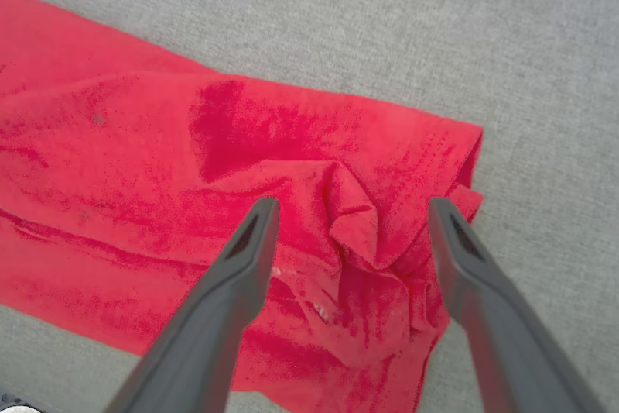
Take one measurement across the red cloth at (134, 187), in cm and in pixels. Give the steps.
Physical size ≈ 13.4 cm
Edge pixels: (89, 337), (174, 54)
Apparent size = sqrt((174 - 89)^2 + (337 - 54)^2) = 295 px
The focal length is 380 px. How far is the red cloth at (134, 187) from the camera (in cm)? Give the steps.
Distance from the camera = focal length * physical size / apparent size = 380 * 13.4 / 295 = 17.3 cm
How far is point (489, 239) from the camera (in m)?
0.17
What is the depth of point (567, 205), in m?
0.17
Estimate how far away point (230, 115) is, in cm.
16.1
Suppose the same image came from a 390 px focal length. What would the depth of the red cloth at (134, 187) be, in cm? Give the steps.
Distance from the camera = focal length * physical size / apparent size = 390 * 13.4 / 295 = 17.7 cm
